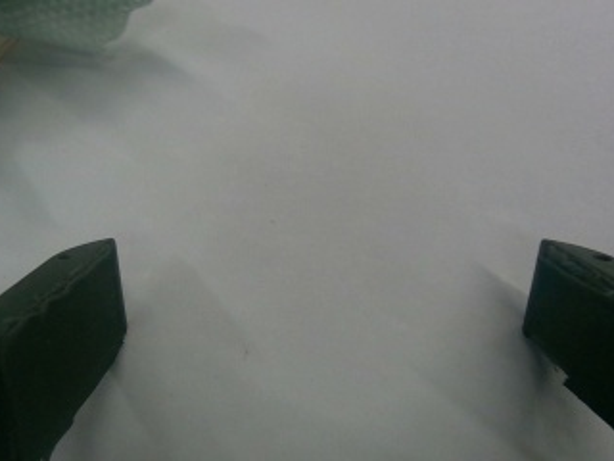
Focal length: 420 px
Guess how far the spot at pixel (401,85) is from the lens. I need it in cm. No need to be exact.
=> About 13 cm.
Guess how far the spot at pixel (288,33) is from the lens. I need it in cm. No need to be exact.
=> About 14 cm.
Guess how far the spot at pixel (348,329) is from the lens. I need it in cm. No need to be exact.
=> About 10 cm.
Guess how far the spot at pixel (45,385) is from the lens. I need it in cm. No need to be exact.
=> About 6 cm.
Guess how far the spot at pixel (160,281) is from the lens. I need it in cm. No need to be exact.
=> About 10 cm.
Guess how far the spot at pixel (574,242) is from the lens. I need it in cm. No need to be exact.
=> About 11 cm.
